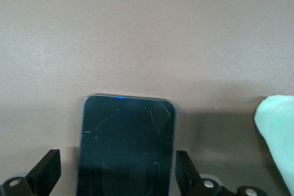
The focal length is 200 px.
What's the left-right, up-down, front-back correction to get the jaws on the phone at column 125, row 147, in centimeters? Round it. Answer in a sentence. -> The gripper-frame move from the fingertips to the phone at column 125, row 147 is 0 cm to the right, 1 cm up and 0 cm back.
